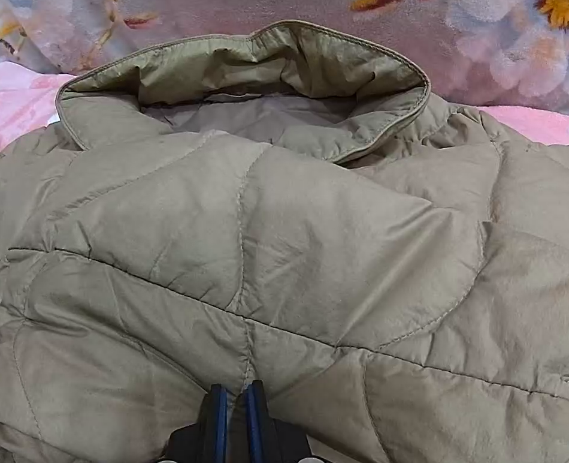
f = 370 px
[request] I need to know which is nearer the camera, the spot at <276, 14> or the jacket seen at <292, 276>.
[reply] The jacket seen at <292, 276>
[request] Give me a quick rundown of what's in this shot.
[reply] A quilted, olive-tan garment with a stand-up collar is spread out and fills most of the view. Behind it there's pink fabric and a floral-patterned surface. The dark gripper tips with blue inner strips come in from the bottom edge.
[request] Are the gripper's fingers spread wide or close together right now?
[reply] They're close together, with only a narrow gap between the tips.
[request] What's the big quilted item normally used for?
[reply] Wearing to keep warm.
